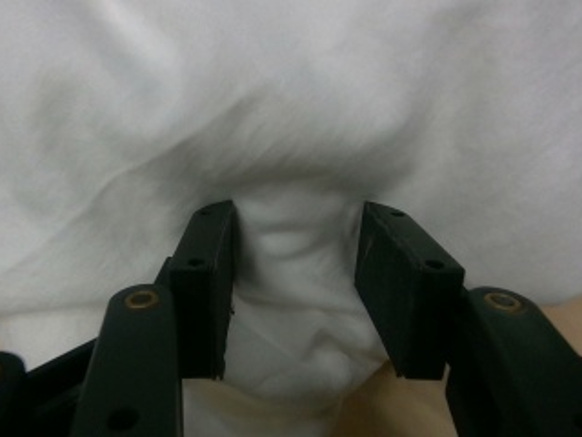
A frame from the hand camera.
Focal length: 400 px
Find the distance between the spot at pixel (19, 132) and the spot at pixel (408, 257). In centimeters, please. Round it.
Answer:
10 cm
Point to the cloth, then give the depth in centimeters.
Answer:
(237, 90), 10 cm
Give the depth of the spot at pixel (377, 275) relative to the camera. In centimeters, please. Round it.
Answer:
9 cm
